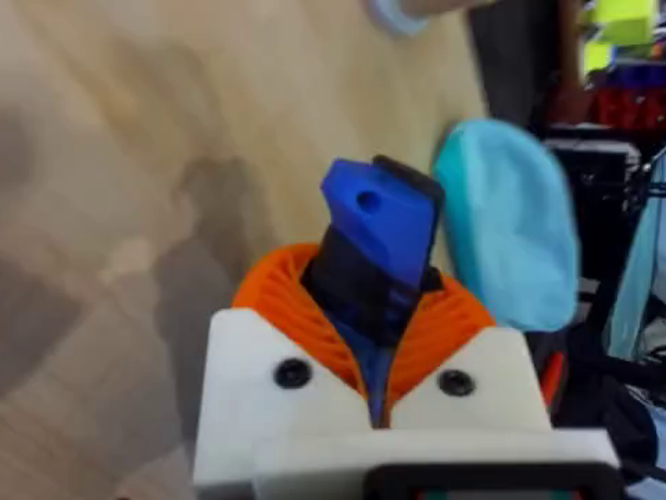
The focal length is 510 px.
- Find which of pixel (x=405, y=115) and pixel (x=113, y=282) lies farther from the camera. Answer in a sentence.
- In terms of distance to the camera, between pixel (x=405, y=115) and pixel (x=113, y=282) the larger belongs to pixel (x=405, y=115).
- What's the straight distance from pixel (x=107, y=431) over to pixel (x=125, y=32)? A rough figure will do. Answer in a sentence.
- The 3D distance between pixel (x=107, y=431) and pixel (x=125, y=32) comes to 15 cm.
- Order pixel (x=125, y=32) and pixel (x=290, y=413) by distance to the camera: which is closest? Answer in a sentence.
- Pixel (x=125, y=32) and pixel (x=290, y=413) differ in depth, and the closer of them is pixel (x=290, y=413).
- Estimate how far from the lens pixel (x=208, y=32) is. A rough figure will do. Answer in a sentence.
- The z-distance from the camera to pixel (x=208, y=32) is 22 cm.
- does pixel (x=124, y=139) exceed 50 cm in distance from the camera
Write 1 for yes and 0 for no.
- 0
- What is the distance between the camera and pixel (x=107, y=431)? A rough figure will do. Answer in a sentence.
- The z-distance from the camera to pixel (x=107, y=431) is 21 cm.
- In three-dimensional space, how far apart are pixel (x=208, y=32) and pixel (x=124, y=139)? A rough figure will do. Answer in a sentence.
- Measured point to point, pixel (x=208, y=32) and pixel (x=124, y=139) are 6 cm apart.
